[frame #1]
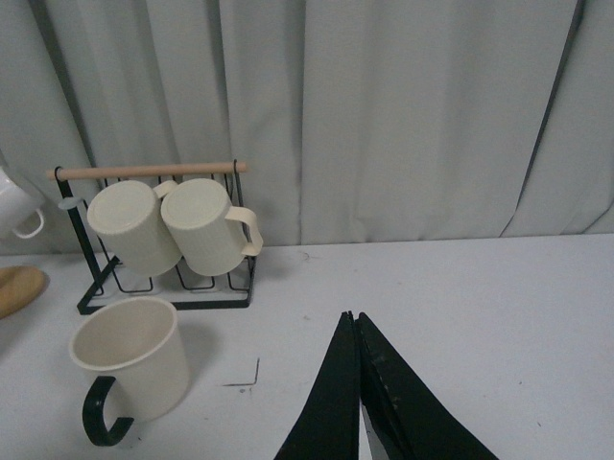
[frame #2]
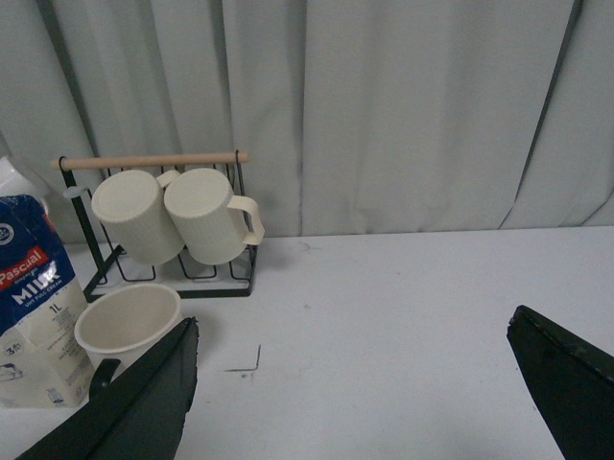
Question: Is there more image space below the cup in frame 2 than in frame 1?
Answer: yes

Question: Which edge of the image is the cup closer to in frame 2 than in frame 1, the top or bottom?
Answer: top

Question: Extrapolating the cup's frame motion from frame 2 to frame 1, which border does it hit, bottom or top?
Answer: bottom

